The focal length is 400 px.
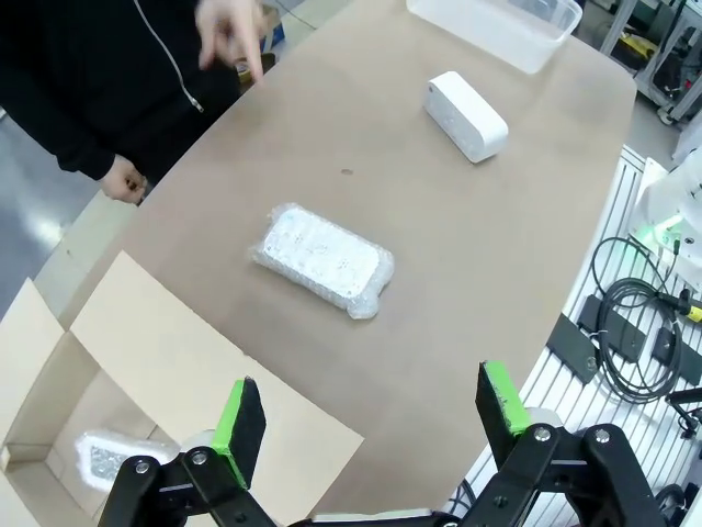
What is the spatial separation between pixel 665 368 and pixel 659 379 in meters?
0.026

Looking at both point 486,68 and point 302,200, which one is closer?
point 302,200

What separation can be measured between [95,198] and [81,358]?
1.559 meters

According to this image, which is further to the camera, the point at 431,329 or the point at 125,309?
the point at 431,329

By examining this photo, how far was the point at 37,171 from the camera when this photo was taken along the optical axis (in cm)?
173.5

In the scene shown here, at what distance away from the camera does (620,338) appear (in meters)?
0.590

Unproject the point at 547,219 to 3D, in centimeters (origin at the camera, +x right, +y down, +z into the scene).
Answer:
(28.9, -7.0, 52.6)

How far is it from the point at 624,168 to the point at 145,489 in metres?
0.962

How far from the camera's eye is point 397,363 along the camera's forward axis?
47.3 centimetres

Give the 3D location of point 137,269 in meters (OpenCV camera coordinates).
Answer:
(-0.240, 0.003, 0.406)

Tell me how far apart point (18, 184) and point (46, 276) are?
741 mm

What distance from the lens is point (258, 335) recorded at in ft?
1.606

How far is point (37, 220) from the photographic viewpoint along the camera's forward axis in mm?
1627

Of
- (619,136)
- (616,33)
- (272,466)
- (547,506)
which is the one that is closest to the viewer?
(272,466)

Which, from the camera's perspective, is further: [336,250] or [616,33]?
[616,33]

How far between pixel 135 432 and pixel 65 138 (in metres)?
0.483

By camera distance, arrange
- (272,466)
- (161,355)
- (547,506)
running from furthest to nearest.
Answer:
(547,506)
(161,355)
(272,466)

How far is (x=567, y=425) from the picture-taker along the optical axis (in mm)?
564

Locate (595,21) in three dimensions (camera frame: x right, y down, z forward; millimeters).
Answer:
(1635, -1634, 1902)

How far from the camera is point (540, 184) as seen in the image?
543 millimetres

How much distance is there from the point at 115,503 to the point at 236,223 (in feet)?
1.621

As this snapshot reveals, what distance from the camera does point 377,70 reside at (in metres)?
0.624

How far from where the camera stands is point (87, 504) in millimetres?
410
